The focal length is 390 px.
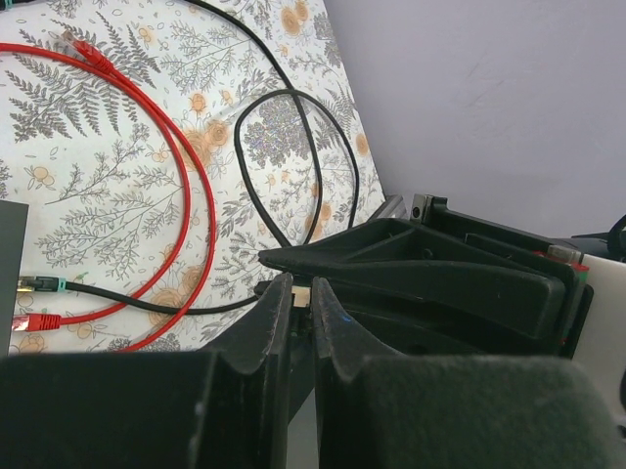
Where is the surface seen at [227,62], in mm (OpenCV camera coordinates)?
(-95, -214, 464)

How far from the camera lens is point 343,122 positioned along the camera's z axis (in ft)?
2.160

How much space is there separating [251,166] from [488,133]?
1.362ft

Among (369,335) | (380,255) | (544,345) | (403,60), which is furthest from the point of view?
(403,60)

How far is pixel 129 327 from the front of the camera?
355mm

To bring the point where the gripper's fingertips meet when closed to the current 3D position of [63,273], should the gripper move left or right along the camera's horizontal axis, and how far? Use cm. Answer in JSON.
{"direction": "left", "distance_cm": 19.9}

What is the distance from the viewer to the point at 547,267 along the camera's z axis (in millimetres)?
146

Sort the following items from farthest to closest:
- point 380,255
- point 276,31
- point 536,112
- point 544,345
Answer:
point 536,112, point 276,31, point 380,255, point 544,345

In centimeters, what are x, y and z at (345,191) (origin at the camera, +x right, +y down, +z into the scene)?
(6.8, -7.9, 65.0)

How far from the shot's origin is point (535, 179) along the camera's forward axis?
63.9cm

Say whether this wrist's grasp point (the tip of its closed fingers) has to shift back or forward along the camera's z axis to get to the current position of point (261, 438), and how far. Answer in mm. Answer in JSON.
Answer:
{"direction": "back", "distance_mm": 85}

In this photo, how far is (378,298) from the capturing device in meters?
0.182

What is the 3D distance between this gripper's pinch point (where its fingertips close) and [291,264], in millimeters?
24

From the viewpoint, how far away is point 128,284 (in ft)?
1.168

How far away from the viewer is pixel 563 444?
29 millimetres

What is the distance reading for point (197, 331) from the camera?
41.1cm

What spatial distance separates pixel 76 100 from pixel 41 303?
0.174 m

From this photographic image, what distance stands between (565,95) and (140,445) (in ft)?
2.289

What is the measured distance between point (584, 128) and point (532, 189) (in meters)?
0.120

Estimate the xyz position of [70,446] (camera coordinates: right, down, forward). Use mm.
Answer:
(-18, 16, 29)

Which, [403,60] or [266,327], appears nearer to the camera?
[266,327]

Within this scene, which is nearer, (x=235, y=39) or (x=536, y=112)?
(x=235, y=39)

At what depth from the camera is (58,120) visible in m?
0.317

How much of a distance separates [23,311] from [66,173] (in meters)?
0.115

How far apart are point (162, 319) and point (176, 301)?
0.074 ft

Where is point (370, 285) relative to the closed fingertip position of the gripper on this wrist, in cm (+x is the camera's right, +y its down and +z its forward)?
(2.9, 0.3, 1.7)

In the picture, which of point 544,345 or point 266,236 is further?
point 266,236
